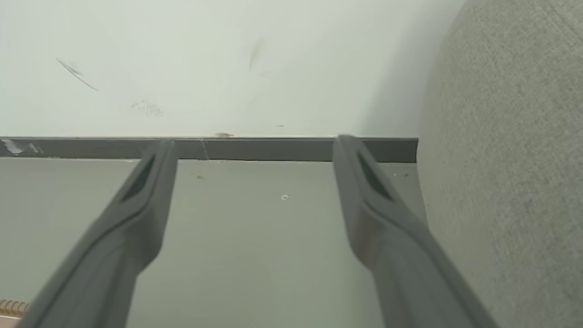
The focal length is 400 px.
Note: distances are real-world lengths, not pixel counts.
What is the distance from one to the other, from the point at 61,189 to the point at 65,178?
0.83 inches

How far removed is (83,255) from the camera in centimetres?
6.9

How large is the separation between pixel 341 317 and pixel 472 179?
0.24 meters

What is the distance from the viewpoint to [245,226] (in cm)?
51.8

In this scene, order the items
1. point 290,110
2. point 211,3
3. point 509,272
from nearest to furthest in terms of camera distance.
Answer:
point 509,272
point 211,3
point 290,110

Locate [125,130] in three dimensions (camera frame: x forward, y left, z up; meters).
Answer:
(0.570, 0.251, 0.050)

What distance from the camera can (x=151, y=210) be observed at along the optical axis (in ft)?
0.26

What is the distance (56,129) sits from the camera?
0.58 m

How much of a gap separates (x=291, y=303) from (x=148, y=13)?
14.12 inches

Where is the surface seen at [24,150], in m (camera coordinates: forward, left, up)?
(0.625, 0.462, 0.021)

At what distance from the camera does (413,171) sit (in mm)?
543

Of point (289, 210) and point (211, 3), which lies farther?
point (289, 210)

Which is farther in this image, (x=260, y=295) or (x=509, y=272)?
(x=260, y=295)

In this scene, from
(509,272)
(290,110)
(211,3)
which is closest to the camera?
(509,272)

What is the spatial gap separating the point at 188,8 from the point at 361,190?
0.38 m

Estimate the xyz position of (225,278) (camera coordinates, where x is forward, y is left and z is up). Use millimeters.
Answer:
(472, 78, -135)

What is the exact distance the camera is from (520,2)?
242 mm

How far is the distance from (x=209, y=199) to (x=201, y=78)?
0.17 metres

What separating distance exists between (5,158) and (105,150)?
215mm

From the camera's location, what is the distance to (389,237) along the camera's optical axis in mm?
77

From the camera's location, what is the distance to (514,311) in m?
0.21

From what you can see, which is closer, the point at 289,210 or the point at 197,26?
the point at 197,26

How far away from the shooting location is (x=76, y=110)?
0.54 metres
